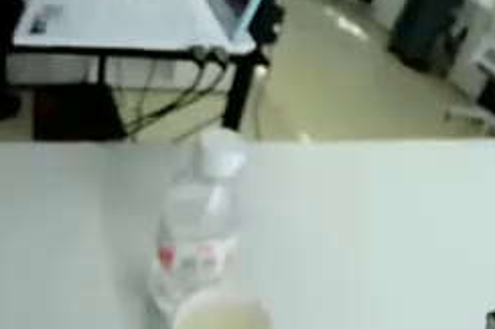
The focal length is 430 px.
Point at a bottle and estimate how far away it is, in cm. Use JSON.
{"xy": [197, 214], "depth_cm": 28.0}
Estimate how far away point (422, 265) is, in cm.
46.0
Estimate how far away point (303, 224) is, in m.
0.479
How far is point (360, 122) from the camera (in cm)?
238.0
